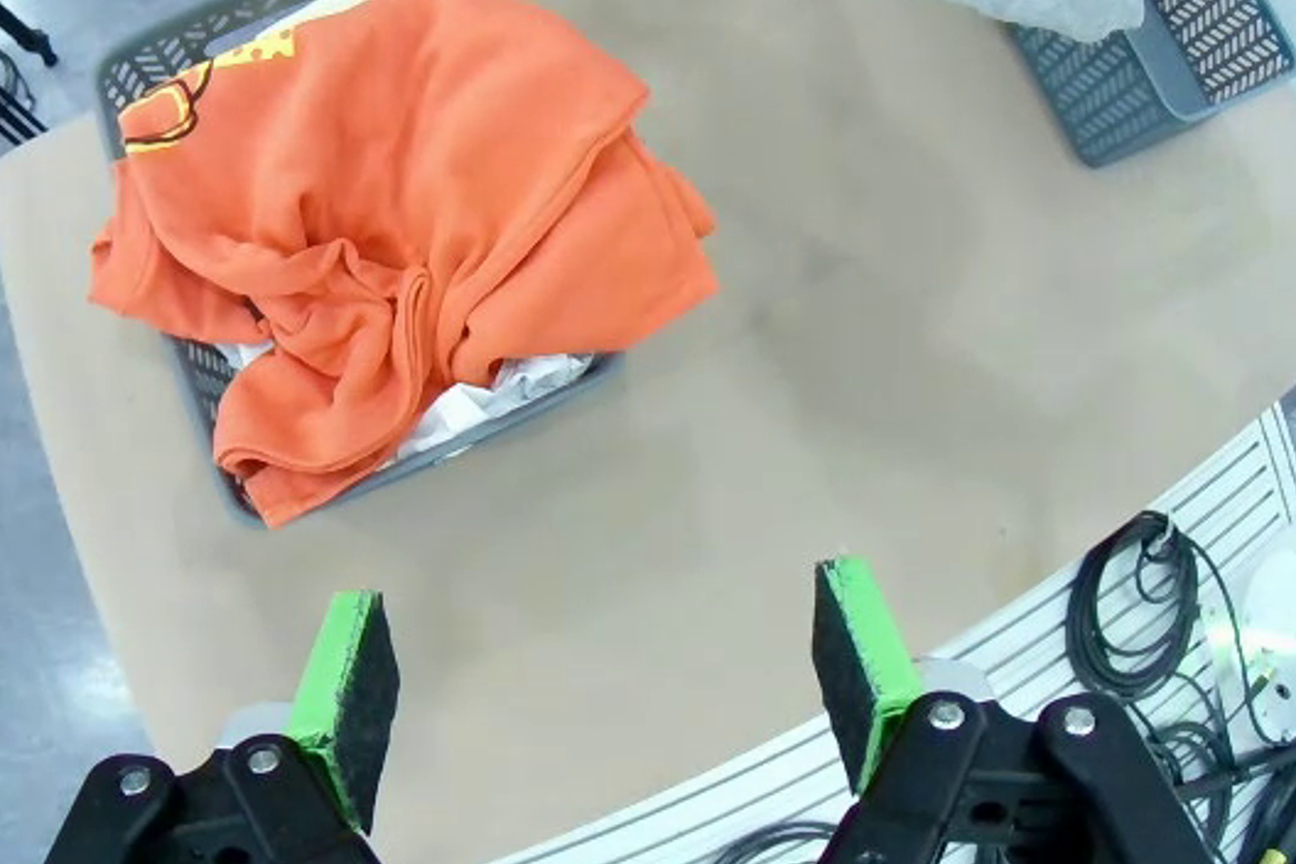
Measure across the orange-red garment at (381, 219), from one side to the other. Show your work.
True span ≈ 19.7 cm
Opposite edges: (284, 29), (464, 381)
Apparent span = sqrt((464 - 284)^2 + (381 - 29)^2) = 395 px
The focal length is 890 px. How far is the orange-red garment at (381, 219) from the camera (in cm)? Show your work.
Distance = focal length * true span / apparent span = 890 * 19.7 / 395 = 44.4 cm
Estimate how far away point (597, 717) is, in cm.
53.4
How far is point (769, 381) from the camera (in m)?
0.58
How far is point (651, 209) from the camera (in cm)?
42.1
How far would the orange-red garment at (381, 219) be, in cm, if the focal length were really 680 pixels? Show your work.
Distance = focal length * true span / apparent span = 680 * 19.7 / 395 = 33.9 cm
